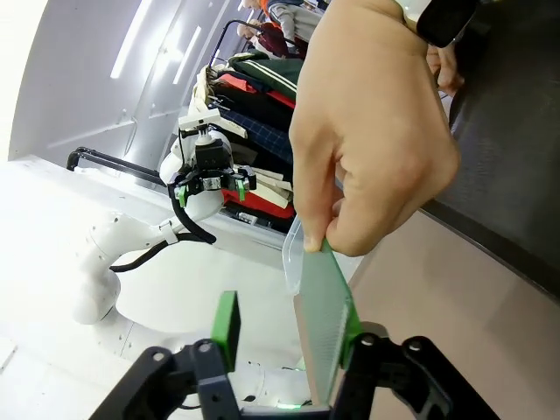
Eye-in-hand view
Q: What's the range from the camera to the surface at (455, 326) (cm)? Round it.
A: The surface at (455, 326) sits about 32 cm away.
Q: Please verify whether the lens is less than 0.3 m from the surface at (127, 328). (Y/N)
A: N
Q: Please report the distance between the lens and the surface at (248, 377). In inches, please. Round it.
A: I'd estimate 31 in.
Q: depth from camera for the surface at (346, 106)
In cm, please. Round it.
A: I'd say 15 cm.
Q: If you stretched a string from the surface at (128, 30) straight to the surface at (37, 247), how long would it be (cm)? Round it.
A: 219 cm
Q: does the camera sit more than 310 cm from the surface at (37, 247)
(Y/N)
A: N
